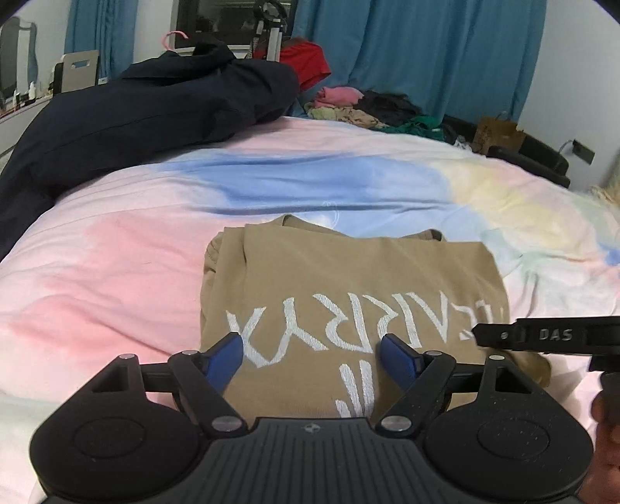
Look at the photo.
In camera coordinates, the pastel bedspread located at 116,248 has a depth of 236 millimetres.
Looking at the paper bag located at 498,132 and the dark navy garment located at 147,112, the one further back is the paper bag.
The z-distance from the camera to the red garment located at 306,62 is 1081 millimetres.
Of the spot at 321,22 and the spot at 503,341, the lower depth value goes to the spot at 503,341.
